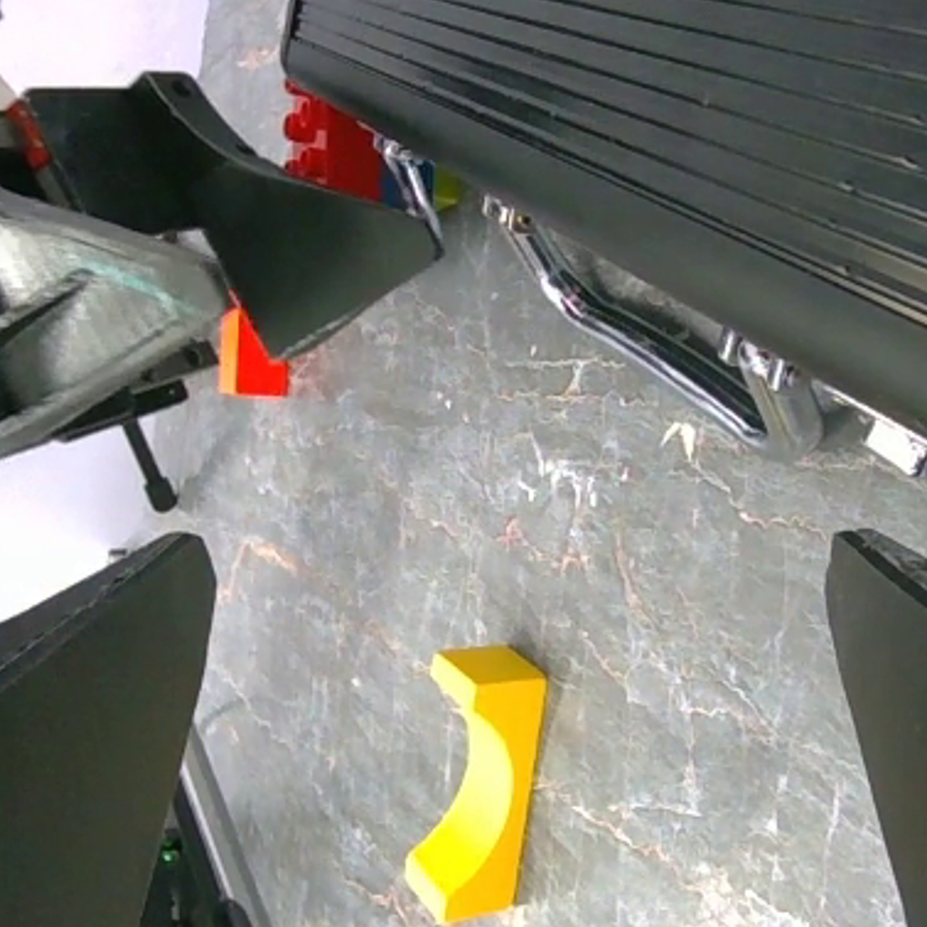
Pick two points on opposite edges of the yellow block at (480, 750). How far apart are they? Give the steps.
Actual span ~ 8.0 cm
Edges: (458, 920), (495, 645)
Span in pixels = sqrt((495 - 458)**2 + (920 - 645)**2) = 277 px
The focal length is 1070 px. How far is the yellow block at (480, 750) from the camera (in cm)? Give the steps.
Depth = focal length * actual span / span in pixels = 1070 * 8.0 / 277 = 30.9 cm
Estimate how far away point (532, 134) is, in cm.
20.0
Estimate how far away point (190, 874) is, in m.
0.584
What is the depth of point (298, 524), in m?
0.483
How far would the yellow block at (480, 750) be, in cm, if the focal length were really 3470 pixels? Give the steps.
Depth = focal length * actual span / span in pixels = 3470 * 8.0 / 277 = 100.2 cm
